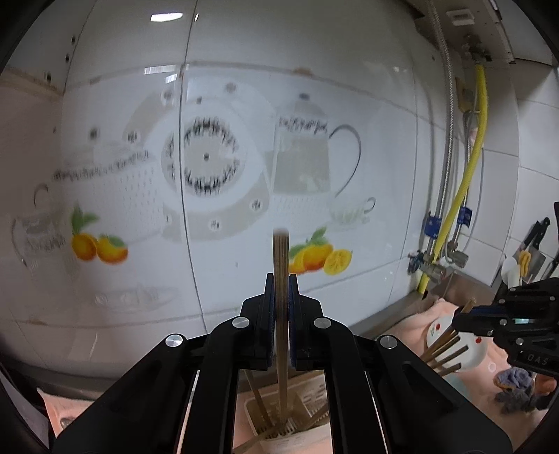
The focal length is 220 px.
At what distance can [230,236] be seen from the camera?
20.1cm

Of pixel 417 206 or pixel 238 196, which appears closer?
pixel 238 196

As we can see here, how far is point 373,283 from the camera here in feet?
1.07

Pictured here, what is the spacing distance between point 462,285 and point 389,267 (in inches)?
14.70

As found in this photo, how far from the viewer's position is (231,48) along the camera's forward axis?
0.14m

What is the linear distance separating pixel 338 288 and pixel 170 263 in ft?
0.72

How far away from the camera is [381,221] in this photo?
11.27 inches

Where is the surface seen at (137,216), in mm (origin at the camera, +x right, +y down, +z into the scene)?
(-125, -8, 157)

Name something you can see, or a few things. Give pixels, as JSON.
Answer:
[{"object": "white slotted plastic holder", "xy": [280, 431]}, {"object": "upright brown wooden chopstick", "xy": [280, 258]}]

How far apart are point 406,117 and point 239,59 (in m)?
0.25

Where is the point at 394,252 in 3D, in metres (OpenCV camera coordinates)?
(0.191, 0.044, 0.326)

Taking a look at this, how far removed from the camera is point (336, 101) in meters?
0.20

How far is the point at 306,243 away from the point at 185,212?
5.23 inches

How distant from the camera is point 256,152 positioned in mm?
186

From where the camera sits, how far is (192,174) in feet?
0.55

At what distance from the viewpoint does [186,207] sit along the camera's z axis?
0.573ft

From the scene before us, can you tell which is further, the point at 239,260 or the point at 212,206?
the point at 239,260

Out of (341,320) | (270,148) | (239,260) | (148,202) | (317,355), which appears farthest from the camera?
(341,320)
